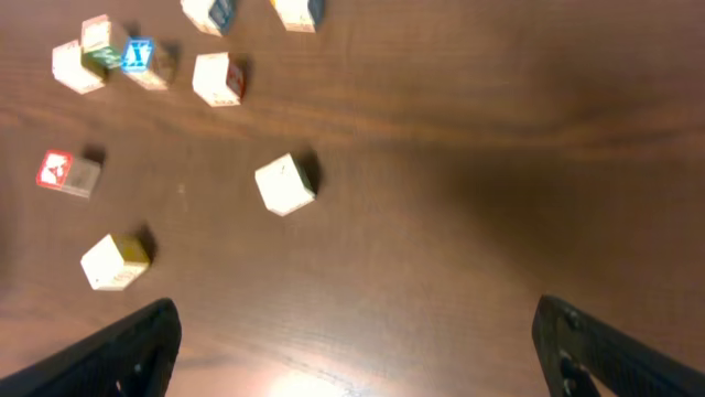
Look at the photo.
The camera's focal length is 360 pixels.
### If the cube near (218, 75) is the target, is a rightward correction in the camera view the wrong move?
Yes.

### To get the cube near (218, 75) centred in the shot as soon as possible, should the camera turn right or left?
Left.

### If objects were handed over in order from the top of the image to the bottom, which of the cube near (218, 75) or the block near (288, 192) would be handed over last?
The block.

